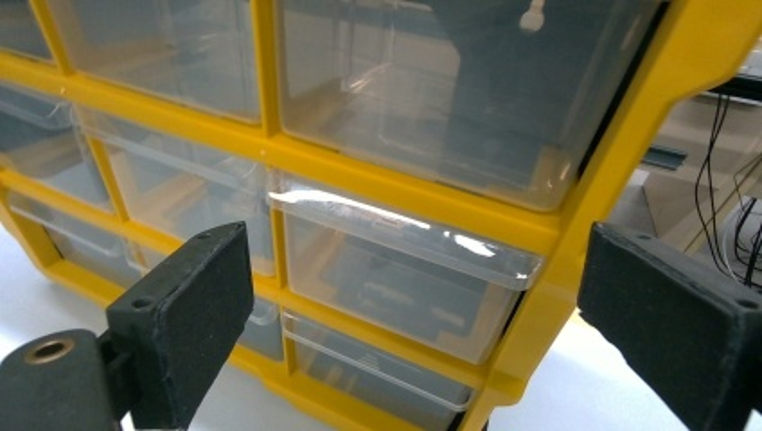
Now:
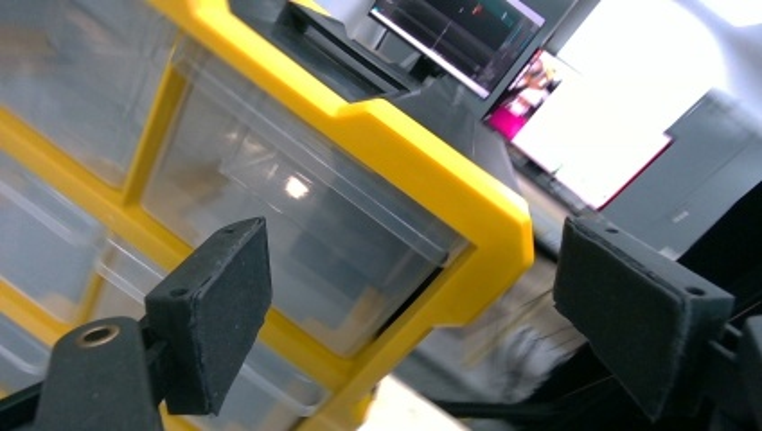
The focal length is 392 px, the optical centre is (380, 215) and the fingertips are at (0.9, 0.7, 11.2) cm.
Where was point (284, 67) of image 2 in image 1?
out of view
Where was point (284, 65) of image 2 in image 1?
out of view
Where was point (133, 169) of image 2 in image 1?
[263, 101]
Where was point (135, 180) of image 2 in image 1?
[268, 110]
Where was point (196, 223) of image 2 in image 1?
[344, 136]
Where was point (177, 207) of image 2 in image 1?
[318, 124]
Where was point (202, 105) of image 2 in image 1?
[297, 6]
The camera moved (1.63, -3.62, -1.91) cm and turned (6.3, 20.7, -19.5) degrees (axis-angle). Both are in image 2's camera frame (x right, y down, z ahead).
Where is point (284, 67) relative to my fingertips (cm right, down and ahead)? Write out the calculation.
Match in image 1: out of view, so can't triangulate
Depth ≈ 12.4 cm
Right of the camera = (x - centre x) * depth / focal length = (284 - 380) * 12.4 / 392 = -3.0 cm
Down from the camera = (y - centre y) * depth / focal length = (67 - 215) * 12.4 / 392 = -4.7 cm
From the fingertips = (right, down, depth) - fingertips = (-3.0, -4.7, 12.4) - (0.9, 0.7, 11.2) = (-3.9, -5.4, 1.2) cm
Between the fingers? no
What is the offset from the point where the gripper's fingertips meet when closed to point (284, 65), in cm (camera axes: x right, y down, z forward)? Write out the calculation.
Match in image 1: out of view, so can't triangulate
Depth ≈ 12.4 cm
Right of the camera = (x - centre x) * depth / focal length = (284 - 380) * 12.4 / 392 = -3.0 cm
Down from the camera = (y - centre y) * depth / focal length = (65 - 215) * 12.4 / 392 = -4.7 cm
From the fingertips = (right, down, depth) - fingertips = (-3.0, -4.7, 12.4) - (0.9, 0.7, 11.2) = (-3.9, -5.4, 1.2) cm
Between the fingers? no
